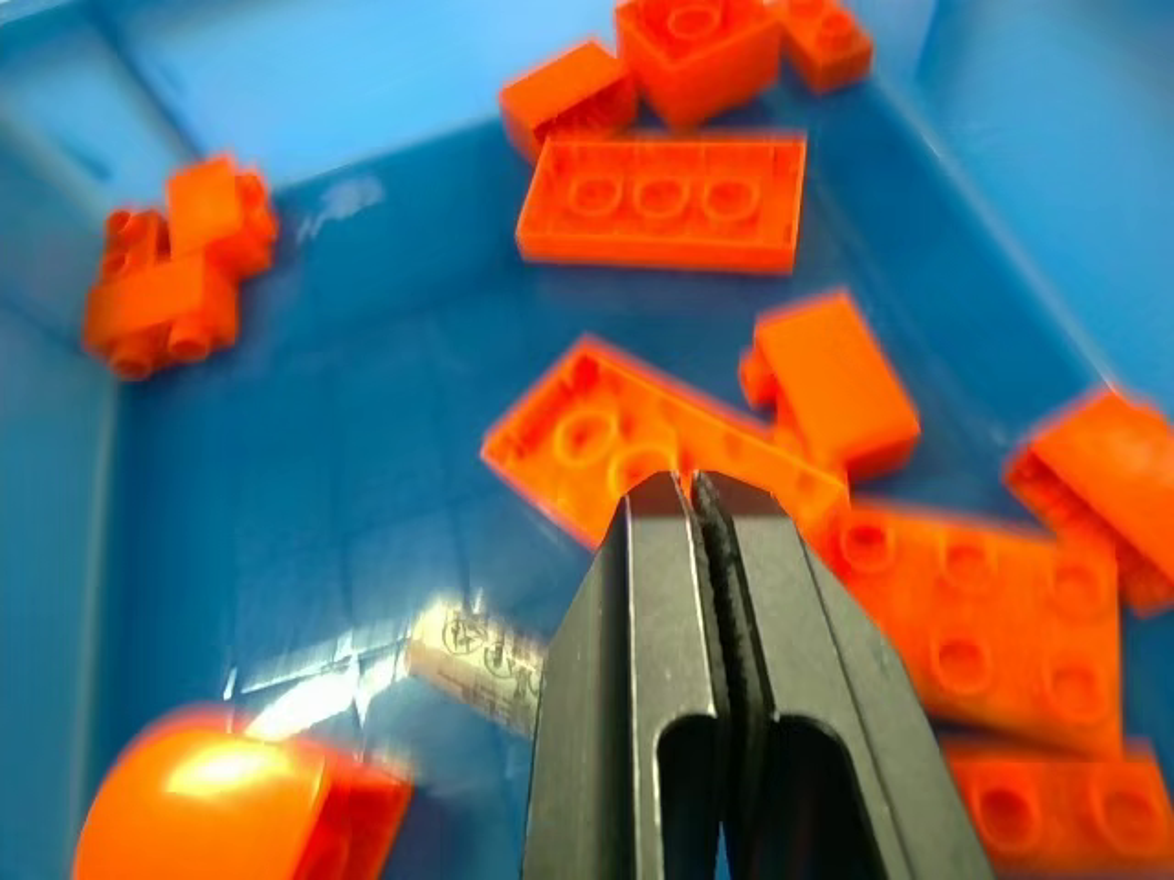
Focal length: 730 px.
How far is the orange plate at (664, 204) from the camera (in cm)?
17.3
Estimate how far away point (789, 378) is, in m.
0.14
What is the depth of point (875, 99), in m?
0.19
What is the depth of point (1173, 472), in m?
0.11
